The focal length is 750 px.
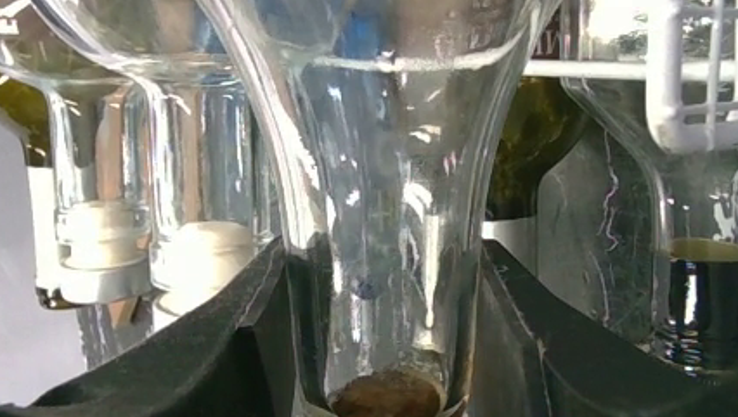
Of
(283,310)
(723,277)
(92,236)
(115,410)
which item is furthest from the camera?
(92,236)

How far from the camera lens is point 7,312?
950mm

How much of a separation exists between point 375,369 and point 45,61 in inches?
7.53

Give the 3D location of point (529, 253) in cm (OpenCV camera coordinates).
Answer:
(5.7, 1.6, 26.8)

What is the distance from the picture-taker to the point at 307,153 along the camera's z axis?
0.392ft

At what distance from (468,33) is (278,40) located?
0.03 metres

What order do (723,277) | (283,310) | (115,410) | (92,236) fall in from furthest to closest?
(92,236) > (723,277) > (283,310) > (115,410)

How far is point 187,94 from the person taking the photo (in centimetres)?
20.0

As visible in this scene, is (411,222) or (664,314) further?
(664,314)

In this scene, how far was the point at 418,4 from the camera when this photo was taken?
11.0 centimetres

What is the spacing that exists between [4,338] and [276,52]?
955mm

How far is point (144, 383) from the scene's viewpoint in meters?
0.08

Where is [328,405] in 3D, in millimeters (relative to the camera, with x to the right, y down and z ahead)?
(-7, 33, 128)

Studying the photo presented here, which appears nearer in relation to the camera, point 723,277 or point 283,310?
point 283,310

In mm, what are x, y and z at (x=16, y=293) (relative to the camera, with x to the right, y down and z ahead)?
(-437, 104, 957)

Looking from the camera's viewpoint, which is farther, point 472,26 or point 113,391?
point 472,26

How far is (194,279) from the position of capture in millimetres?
203

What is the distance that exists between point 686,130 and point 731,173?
0.355 ft

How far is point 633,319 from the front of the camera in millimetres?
280

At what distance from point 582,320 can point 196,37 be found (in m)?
0.13

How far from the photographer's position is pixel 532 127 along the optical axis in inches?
9.51

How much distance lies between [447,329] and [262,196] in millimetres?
97

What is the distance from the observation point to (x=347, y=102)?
116 millimetres
